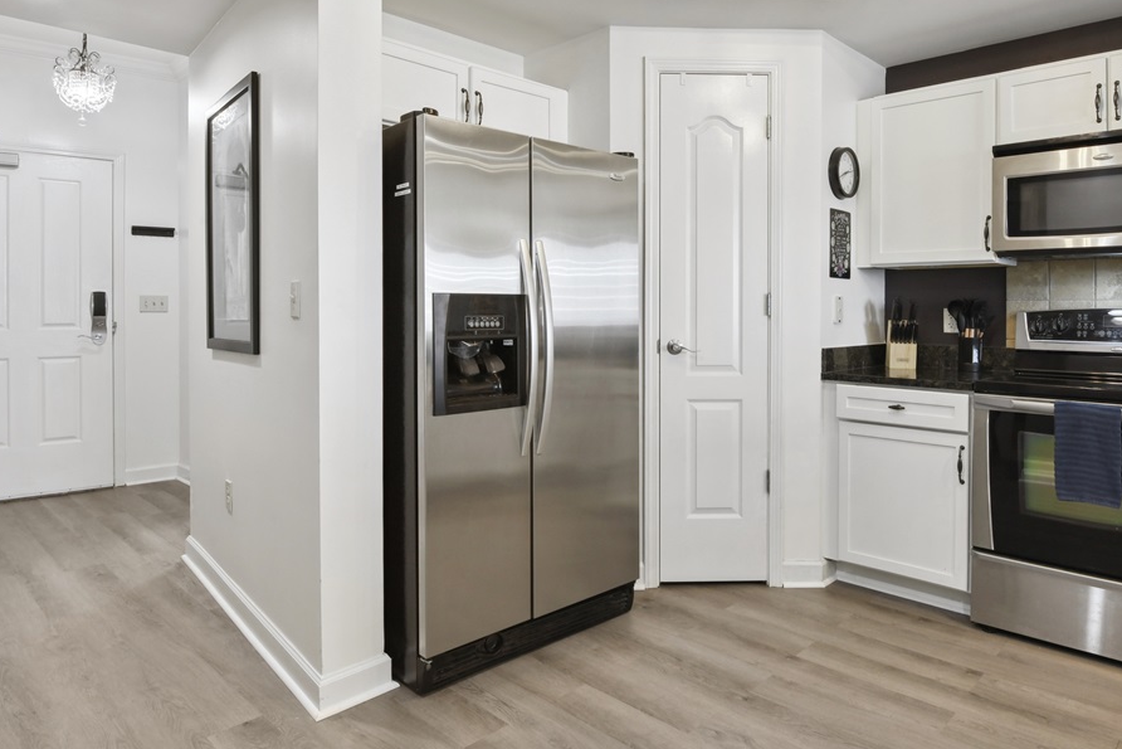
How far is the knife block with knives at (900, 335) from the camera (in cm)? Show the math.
Edges: (899, 300), (896, 378)
Real size ≈ 38.6 cm
Size in the image = sqrt((899 - 896)^2 + (378 - 300)^2) = 78 px
Focal length ≈ 750 px
Depth = focal length * real size / size in the image = 750 * 38.6 / 78 = 371.2 cm
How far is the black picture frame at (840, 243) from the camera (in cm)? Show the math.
Edges: (840, 209), (839, 278)
Real size ≈ 32.6 cm
Size in the image = sqrt((840 - 839)^2 + (278 - 209)^2) = 69 px
Depth = focal length * real size / size in the image = 750 * 32.6 / 69 = 354.3 cm
